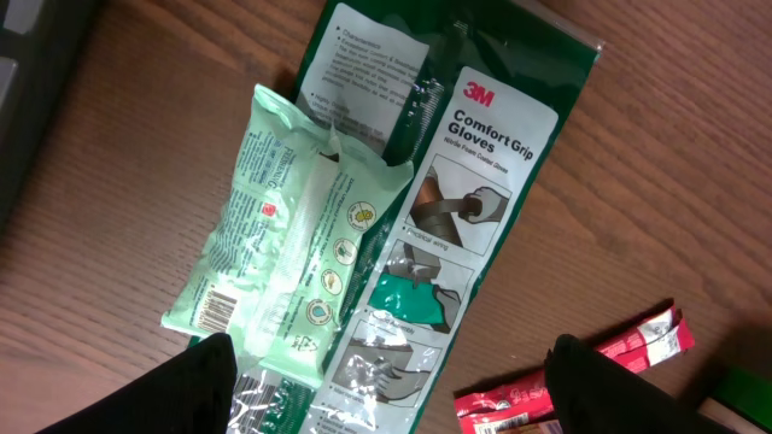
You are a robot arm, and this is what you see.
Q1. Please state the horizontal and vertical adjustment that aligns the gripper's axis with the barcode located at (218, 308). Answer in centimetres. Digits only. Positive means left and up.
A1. [+8, -5]

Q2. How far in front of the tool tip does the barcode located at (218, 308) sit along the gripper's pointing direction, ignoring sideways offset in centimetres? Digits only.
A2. 7

